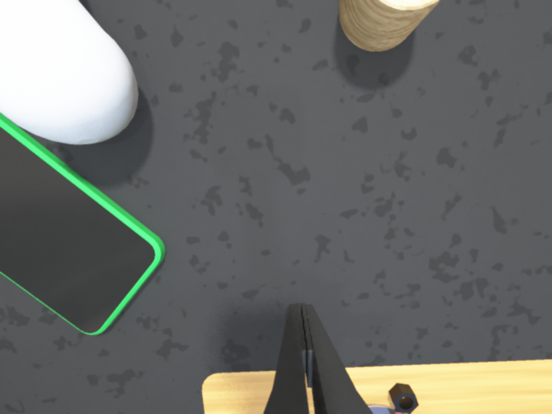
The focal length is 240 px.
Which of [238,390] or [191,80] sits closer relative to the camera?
[191,80]

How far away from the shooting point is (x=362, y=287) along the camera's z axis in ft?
0.443

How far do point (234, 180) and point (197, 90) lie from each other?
0.049 m

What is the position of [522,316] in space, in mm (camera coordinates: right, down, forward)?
(138, 61, 135)

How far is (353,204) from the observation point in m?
0.129

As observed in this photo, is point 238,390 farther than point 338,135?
Yes

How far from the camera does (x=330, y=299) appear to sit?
5.37 inches

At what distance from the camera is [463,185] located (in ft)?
0.413

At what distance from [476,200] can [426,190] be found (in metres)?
0.027

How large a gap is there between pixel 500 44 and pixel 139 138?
0.606ft

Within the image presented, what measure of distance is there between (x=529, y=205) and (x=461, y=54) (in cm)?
8.6

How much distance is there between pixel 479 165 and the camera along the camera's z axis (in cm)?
12.4

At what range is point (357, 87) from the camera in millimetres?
120

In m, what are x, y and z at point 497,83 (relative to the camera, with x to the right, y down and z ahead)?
(0.109, -0.061, 0.119)

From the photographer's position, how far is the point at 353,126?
0.404ft

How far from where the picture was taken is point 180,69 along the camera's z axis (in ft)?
0.397
